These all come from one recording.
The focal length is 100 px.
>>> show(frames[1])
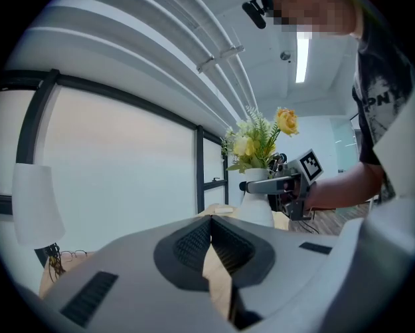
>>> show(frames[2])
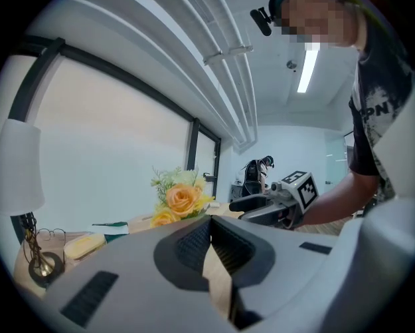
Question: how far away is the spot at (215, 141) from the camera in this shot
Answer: about 6.6 feet

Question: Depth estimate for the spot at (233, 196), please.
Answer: about 7.9 feet

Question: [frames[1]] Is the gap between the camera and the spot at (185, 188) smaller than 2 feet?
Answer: nope

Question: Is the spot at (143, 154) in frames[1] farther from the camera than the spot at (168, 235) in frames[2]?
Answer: yep

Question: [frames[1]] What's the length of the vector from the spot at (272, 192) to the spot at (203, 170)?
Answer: about 4.1 feet

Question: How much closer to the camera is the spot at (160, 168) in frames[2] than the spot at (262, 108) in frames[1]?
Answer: 5.0 feet

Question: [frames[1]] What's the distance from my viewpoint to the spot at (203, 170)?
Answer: about 4.6 feet

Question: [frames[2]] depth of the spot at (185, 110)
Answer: about 3.8 feet

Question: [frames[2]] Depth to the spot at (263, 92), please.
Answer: about 7.2 feet

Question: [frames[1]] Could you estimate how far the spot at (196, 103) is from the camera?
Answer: about 3.0 feet

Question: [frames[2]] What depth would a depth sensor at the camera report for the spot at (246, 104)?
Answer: about 8.8 feet

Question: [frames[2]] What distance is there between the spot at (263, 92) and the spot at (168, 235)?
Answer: about 11.1 feet

